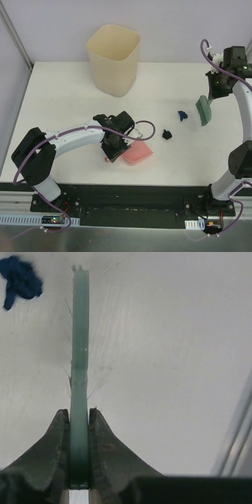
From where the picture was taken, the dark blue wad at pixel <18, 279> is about 308 mm away.
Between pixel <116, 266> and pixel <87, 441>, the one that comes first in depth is pixel <87, 441>.
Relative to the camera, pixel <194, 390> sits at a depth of 398 mm.
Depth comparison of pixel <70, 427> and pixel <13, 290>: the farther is pixel <13, 290>.
